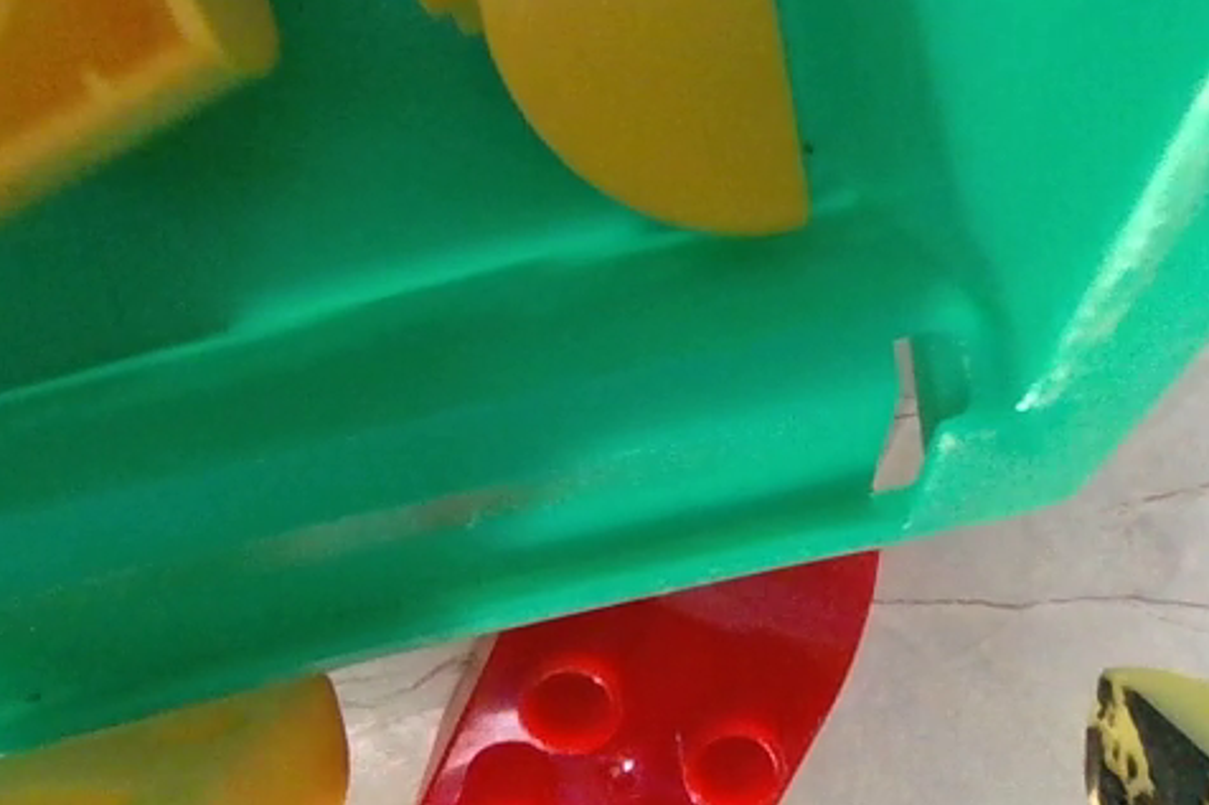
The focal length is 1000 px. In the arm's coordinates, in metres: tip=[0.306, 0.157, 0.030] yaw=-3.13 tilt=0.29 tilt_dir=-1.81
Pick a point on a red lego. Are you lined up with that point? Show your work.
Red lego: pixel (636, 750)
Where the gripper would land: (715, 722)
Offset right in the picture: about -0.007 m
Offset up in the picture: about -0.001 m
Picture right, in the arm's axes = (cos(yaw), sin(yaw)) = (cos(-3.13), sin(-3.13)) = (-1.000, -0.012)
Picture up, in the arm's axes = (-sin(yaw), cos(yaw)) = (0.012, -1.000)
Move = offset right * picture right + offset up * picture up = -0.007 * (-1.000, -0.012) + (-0.001) * (0.012, -1.000) = (0.007, 0.001) m
New position = tip + move = (0.306, 0.157) + (0.007, 0.001) = (0.313, 0.158) m
Distance to move = sqrt(0.007^2 + 0.001^2) = 0.007 m
Lined up (within 0.02 m)? 0.007 < 0.02, so yes
